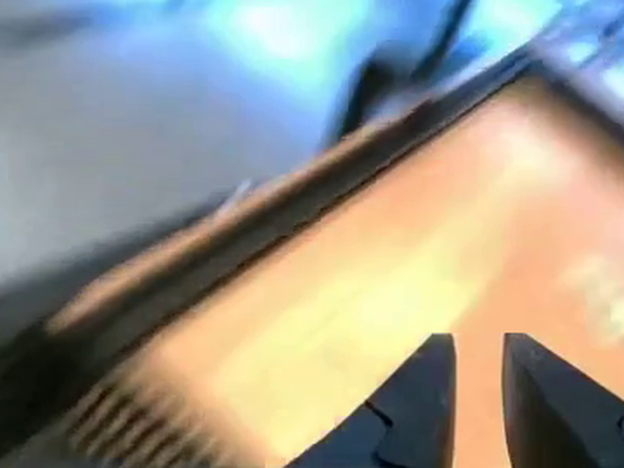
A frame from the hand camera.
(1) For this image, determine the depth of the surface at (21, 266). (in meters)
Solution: About 1.201 m
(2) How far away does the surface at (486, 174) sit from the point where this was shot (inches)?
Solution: About 16.5 in
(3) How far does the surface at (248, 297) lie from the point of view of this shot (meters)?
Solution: About 0.292 m
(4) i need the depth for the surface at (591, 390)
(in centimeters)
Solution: About 7.2 cm
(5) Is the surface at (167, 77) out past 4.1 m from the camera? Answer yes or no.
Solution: No
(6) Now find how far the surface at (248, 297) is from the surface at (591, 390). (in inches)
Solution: About 9.1 in
